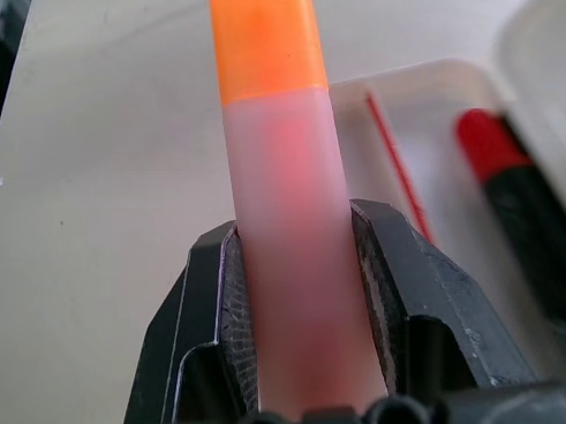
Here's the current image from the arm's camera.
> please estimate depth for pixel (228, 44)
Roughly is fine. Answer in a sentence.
The z-distance from the camera to pixel (228, 44) is 0.10 metres.
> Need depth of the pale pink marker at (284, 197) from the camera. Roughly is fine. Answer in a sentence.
The pale pink marker at (284, 197) sits 0.09 metres from the camera.
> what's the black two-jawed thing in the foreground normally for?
It's a gripper, used for grasping and holding objects.
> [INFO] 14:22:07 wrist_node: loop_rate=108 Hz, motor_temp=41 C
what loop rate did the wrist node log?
It logged a loop rate of 108 Hz.
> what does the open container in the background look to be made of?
Pale, translucent plastic
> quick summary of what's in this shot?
A black gripper is holding a translucent pinkish pen-like object with an orange end, with an open container holding a red-and-black item behind it.
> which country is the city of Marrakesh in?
Morocco
